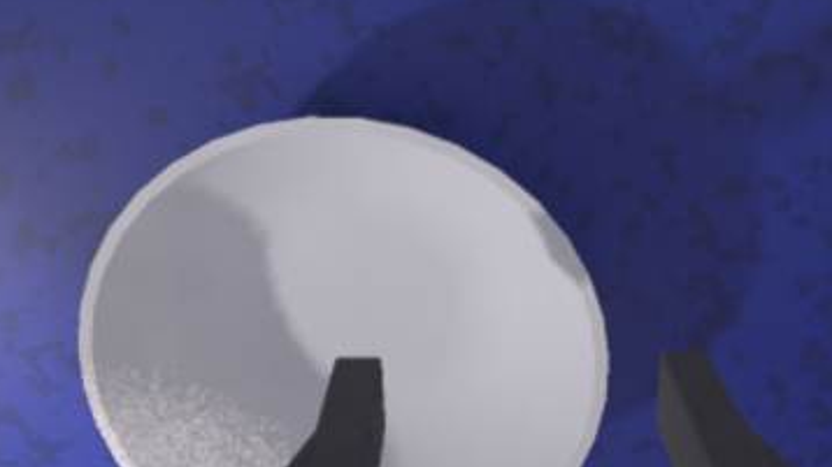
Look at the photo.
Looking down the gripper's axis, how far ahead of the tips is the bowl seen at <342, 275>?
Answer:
~0.056 m.
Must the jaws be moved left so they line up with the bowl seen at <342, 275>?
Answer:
Yes.
